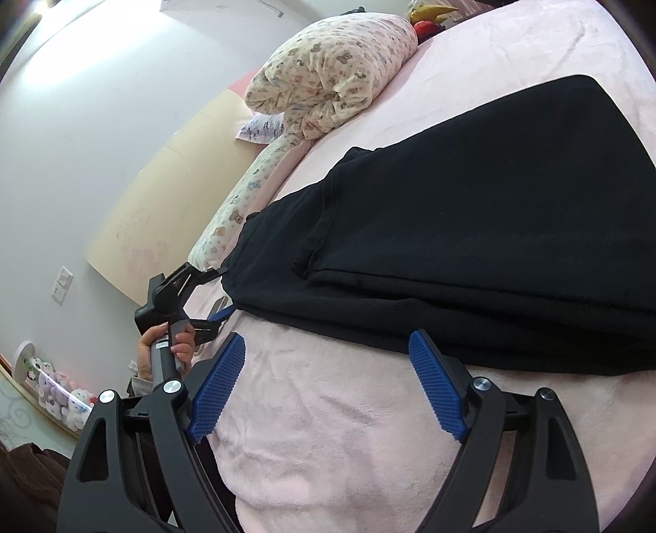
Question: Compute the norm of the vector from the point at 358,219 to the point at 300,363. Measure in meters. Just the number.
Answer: 0.133

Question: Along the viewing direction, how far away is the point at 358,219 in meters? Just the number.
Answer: 0.224

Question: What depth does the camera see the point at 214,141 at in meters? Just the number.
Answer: 1.085

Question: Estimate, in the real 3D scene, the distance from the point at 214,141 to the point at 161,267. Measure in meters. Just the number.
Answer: 0.677

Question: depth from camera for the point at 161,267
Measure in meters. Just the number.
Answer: 0.955

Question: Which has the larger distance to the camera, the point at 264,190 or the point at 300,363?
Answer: point at 264,190

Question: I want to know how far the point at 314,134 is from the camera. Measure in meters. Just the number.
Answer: 0.801

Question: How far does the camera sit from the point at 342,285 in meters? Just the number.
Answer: 0.204

